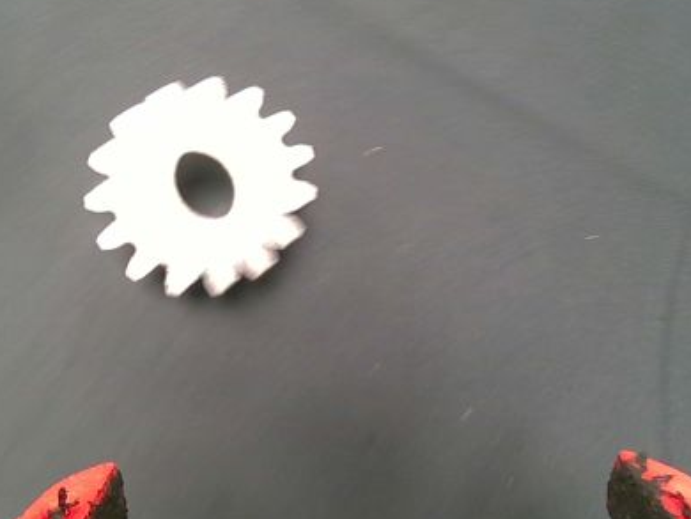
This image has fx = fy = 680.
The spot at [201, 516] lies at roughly 6.2 inches from the camera.
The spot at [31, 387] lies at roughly 6.0 inches from the camera.
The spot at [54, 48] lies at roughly 6.3 inches from the camera.
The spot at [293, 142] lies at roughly 6.7 inches from the camera.
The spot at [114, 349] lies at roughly 6.2 inches from the camera.
